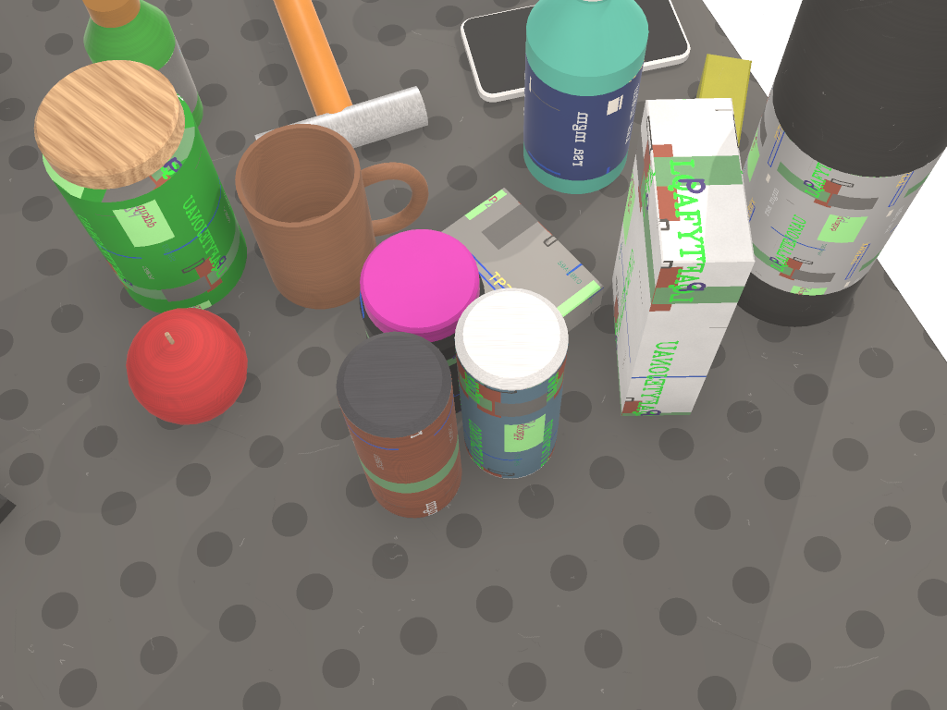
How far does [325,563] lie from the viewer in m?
0.576

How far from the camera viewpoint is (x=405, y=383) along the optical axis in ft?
1.558

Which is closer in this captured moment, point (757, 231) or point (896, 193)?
point (896, 193)

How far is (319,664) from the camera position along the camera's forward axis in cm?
55.3

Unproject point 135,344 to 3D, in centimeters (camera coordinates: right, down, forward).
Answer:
(-18.6, -0.6, 57.7)

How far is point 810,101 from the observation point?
0.473 meters

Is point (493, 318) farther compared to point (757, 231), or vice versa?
point (757, 231)

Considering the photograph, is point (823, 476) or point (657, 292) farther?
point (823, 476)

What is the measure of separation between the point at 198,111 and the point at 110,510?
27.5 centimetres

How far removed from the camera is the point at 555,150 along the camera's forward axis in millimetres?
640

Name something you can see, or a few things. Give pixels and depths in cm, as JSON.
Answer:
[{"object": "jar", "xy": [141, 184], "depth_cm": 52.8}, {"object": "can", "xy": [510, 380], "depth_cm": 47.5}]

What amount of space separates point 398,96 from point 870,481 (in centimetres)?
37.4

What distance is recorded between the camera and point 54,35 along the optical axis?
29.35 inches

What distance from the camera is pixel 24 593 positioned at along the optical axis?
1.883 feet

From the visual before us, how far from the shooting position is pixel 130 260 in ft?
1.905

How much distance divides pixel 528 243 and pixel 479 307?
14.7cm

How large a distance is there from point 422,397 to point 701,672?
0.713 feet

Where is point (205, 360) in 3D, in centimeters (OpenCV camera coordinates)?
(-14.6, 0.3, 56.9)
